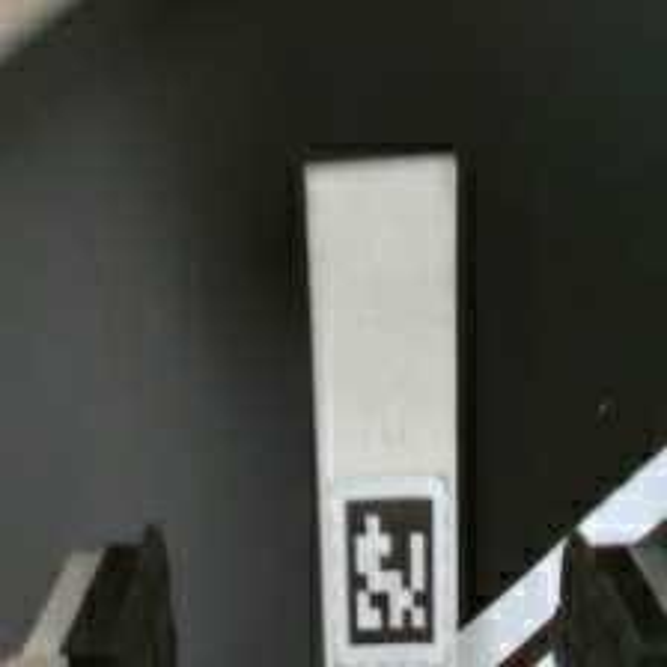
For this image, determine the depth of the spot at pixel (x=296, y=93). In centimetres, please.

About 12.3cm from the camera.

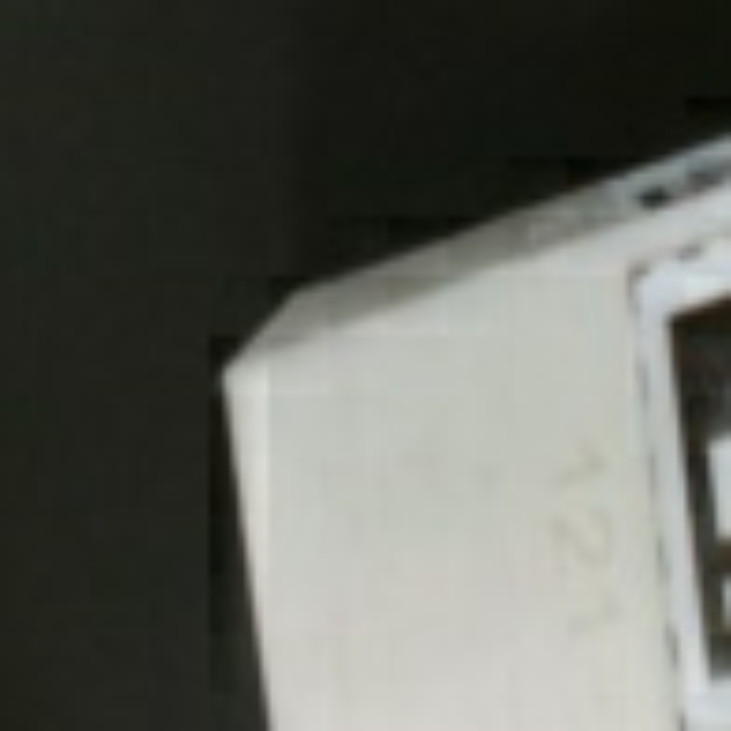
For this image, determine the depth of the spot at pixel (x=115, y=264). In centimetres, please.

About 14.1cm from the camera.

